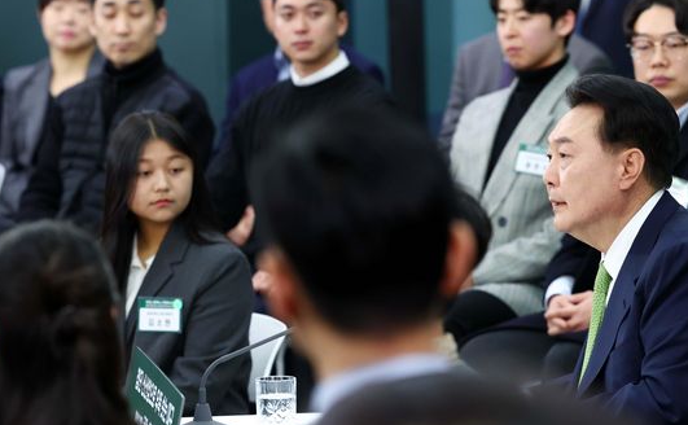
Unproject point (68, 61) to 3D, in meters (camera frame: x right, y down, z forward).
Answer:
(-1.09, -0.60, 11.84)

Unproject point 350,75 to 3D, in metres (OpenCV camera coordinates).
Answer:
(0.02, -0.47, 10.29)

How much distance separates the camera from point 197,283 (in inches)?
318

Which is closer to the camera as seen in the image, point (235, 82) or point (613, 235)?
point (613, 235)

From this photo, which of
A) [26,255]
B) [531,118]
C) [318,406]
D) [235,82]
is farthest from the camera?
[235,82]

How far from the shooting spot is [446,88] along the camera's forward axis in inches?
534

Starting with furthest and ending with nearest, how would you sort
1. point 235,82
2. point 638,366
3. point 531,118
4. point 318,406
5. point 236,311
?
point 235,82 > point 531,118 > point 236,311 > point 638,366 > point 318,406

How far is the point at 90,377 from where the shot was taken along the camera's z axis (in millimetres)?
3529

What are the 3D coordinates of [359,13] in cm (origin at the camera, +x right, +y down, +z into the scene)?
(7, -91, 1367)

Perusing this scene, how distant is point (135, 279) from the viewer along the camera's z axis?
27.3 ft

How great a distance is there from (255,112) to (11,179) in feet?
4.81

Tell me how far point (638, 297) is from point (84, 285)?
95.0 inches

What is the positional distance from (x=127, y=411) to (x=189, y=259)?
458 cm

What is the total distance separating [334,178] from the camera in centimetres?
254

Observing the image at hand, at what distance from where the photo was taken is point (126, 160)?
27.4 feet

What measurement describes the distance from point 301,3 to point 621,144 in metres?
4.24

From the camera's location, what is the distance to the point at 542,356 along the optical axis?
346 inches

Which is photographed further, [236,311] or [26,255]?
[236,311]

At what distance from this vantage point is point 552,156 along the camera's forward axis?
6495 mm

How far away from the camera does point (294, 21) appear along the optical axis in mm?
10266

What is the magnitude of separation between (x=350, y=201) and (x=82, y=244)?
1127 mm

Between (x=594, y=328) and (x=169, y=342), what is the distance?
2007 millimetres

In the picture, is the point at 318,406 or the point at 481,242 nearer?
the point at 318,406
